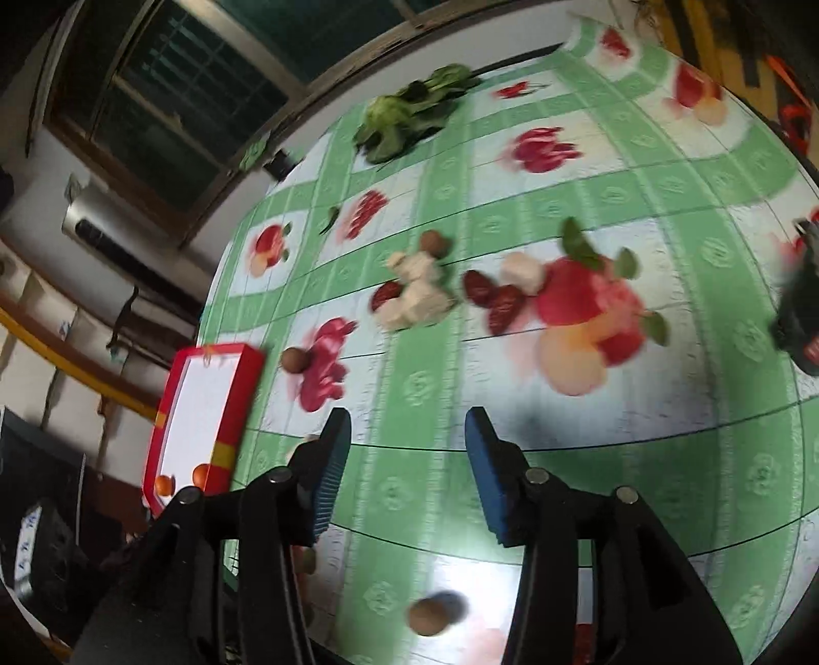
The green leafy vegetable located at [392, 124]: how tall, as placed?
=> It stands 6.7 cm high.
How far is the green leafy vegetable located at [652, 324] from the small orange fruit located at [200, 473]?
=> About 38.2 cm, straight-line.
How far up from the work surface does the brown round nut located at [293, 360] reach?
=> It stands 2.0 cm high.
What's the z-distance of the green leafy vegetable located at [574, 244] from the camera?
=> 17.8 cm.
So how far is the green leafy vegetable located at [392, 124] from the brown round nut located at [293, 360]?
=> 34.7 cm or so.
